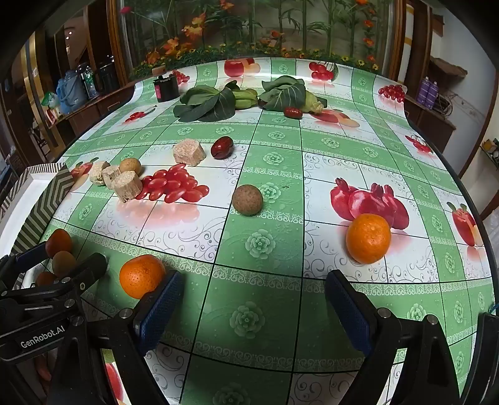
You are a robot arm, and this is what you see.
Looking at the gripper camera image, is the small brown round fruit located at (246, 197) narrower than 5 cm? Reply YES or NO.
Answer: YES
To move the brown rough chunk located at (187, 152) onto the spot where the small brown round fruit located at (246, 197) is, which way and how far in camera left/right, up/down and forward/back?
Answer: right 6.0 cm, down 5.3 cm and back 4.2 cm
